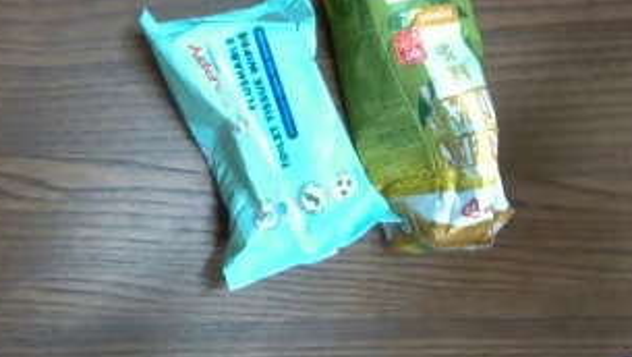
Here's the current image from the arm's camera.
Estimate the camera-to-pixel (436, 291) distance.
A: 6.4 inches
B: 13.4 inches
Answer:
B
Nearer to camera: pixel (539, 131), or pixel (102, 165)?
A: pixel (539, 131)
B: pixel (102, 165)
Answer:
B
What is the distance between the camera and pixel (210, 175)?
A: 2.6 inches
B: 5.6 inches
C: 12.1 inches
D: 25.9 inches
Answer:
C
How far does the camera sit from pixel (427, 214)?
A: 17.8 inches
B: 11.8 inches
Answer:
B
